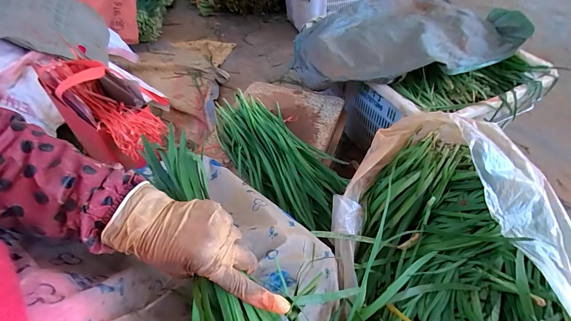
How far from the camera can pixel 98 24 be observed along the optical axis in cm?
114.5

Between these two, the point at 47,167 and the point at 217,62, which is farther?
the point at 217,62

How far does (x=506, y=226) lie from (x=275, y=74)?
1202 millimetres

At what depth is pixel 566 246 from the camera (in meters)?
0.442

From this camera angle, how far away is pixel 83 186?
267 mm

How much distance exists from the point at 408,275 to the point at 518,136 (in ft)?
3.193

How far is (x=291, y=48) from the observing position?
1.532 meters

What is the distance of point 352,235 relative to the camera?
1.584 feet

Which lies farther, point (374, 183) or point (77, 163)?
point (374, 183)

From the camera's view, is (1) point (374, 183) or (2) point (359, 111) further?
(2) point (359, 111)

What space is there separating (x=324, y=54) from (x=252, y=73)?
2.196 ft

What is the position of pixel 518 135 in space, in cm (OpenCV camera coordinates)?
(86.8, -9.4, 108.1)

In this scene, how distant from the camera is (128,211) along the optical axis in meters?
0.274

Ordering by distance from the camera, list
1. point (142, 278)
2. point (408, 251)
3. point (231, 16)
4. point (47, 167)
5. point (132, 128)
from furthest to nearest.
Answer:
point (231, 16) → point (132, 128) → point (408, 251) → point (142, 278) → point (47, 167)

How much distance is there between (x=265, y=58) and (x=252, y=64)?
4.18 inches

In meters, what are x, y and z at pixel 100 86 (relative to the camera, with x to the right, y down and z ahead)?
(-0.495, -0.199, 0.777)

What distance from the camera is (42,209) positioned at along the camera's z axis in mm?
261

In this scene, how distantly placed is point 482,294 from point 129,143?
685 millimetres

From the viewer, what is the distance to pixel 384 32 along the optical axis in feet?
2.992

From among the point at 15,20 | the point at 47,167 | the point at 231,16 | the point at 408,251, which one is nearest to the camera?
the point at 47,167

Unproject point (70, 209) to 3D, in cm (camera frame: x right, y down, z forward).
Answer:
(-19.2, 4.4, 26.0)

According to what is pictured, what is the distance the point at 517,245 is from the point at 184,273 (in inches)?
18.56

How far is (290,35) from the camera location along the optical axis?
5.137ft
